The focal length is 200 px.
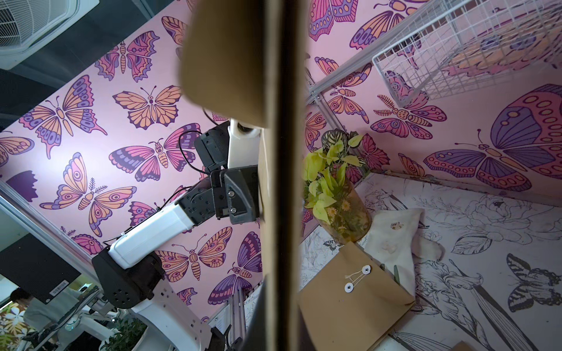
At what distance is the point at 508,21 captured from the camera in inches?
11.32

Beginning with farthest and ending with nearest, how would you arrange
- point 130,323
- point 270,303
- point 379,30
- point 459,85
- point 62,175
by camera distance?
1. point 130,323
2. point 62,175
3. point 379,30
4. point 459,85
5. point 270,303

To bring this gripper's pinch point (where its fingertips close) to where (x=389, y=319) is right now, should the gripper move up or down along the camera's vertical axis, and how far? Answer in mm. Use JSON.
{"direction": "down", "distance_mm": 216}

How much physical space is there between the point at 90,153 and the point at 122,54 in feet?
1.089

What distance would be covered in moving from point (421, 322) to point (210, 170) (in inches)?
18.25

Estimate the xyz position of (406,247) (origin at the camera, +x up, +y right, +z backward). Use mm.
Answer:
(-166, 305, -463)

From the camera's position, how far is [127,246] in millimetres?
396

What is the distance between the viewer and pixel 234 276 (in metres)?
0.828

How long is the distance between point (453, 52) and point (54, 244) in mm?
1182

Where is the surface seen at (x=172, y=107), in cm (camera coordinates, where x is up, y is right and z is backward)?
(21.8, -37.8, -71.8)

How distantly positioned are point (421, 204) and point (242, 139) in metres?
0.547

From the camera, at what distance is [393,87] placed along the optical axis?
511 mm

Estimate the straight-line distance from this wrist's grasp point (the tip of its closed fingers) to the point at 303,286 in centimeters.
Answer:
59.7

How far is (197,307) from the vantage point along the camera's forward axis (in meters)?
0.811

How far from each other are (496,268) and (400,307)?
175mm

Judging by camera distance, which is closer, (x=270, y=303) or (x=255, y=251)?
(x=270, y=303)

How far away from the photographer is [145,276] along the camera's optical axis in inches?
16.98

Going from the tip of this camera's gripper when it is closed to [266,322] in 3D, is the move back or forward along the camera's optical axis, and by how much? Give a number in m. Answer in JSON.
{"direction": "back", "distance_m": 0.029}

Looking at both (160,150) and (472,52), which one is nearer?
(472,52)

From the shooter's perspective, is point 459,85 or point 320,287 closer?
point 459,85

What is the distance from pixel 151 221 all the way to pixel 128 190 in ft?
1.453

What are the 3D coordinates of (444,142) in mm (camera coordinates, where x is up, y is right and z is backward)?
(69, 426, -499)

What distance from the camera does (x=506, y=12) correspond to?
0.930 ft

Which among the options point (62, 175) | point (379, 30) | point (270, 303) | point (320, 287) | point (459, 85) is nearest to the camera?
point (270, 303)

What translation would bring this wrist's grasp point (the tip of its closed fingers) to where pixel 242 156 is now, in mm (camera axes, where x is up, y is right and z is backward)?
(70, -46, -174)

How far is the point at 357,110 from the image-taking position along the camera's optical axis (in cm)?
69.3

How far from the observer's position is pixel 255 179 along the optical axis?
262mm
